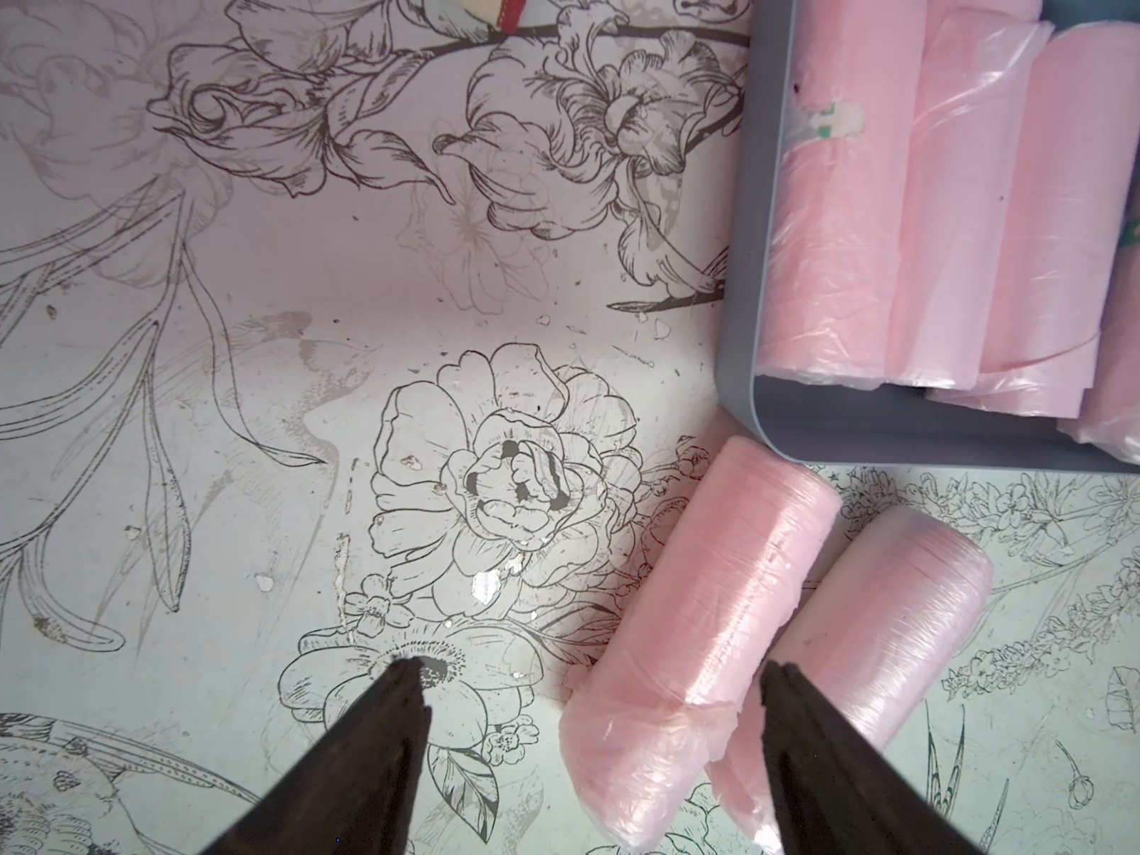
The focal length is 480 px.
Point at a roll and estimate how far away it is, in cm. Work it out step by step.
Location: (650, 717)
Opposite edges: (592, 816), (802, 467)
Size in pixels = √((802 - 592)² + (816 - 467)²) = 407 px
True size ≈ 13.5 cm
Depth = focal length · true size / size in pixels = 480 · 13.5 / 407 = 15.9 cm
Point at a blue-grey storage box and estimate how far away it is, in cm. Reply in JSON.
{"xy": [821, 422], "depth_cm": 21.2}
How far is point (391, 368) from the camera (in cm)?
17.6
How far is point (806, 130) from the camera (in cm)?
15.3
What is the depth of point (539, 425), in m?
0.190
